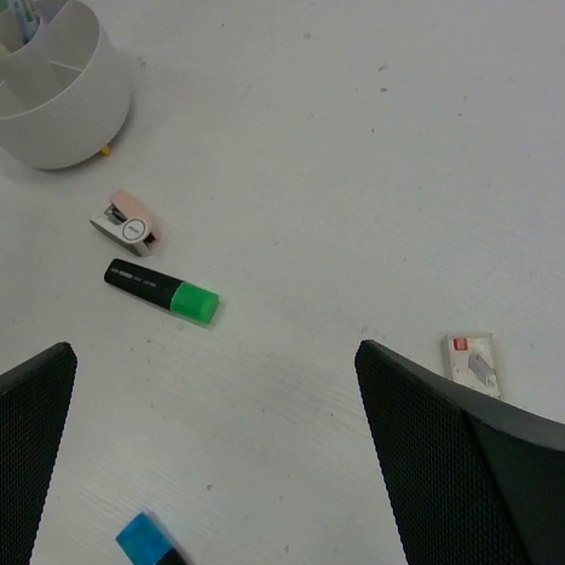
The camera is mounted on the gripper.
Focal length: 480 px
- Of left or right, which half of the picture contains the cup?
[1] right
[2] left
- 2
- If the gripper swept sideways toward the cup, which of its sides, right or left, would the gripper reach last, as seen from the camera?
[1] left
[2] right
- 1
